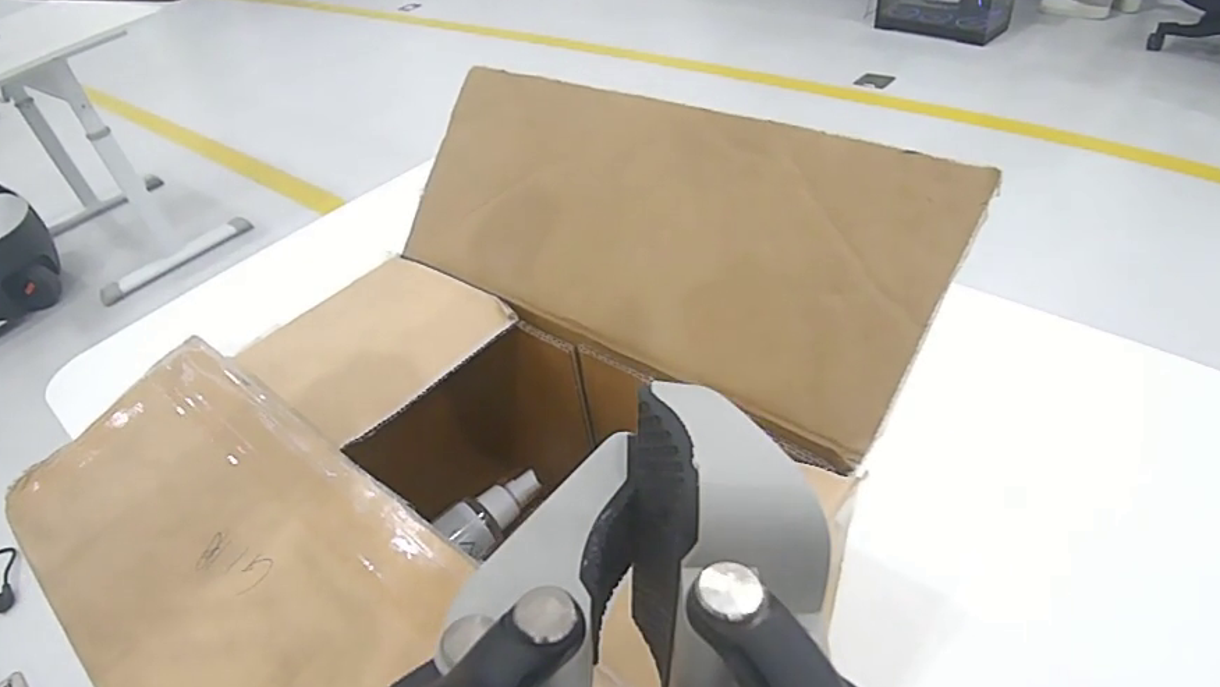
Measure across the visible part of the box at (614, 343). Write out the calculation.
Real size ≈ 37.1 cm
Edges: (77, 653), (935, 159)
Size in pixels = √((935 - 77)² + (653 - 159)²) = 990 px
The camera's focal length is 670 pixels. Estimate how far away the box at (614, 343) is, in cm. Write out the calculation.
Depth = focal length · real size / size in pixels = 670 · 37.1 / 990 = 25.1 cm
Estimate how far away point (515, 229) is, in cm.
36.3
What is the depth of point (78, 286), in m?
1.967
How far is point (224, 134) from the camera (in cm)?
271.0
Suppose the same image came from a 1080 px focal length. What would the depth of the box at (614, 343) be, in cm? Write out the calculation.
Depth = focal length · real size / size in pixels = 1080 · 37.1 / 990 = 40.5 cm
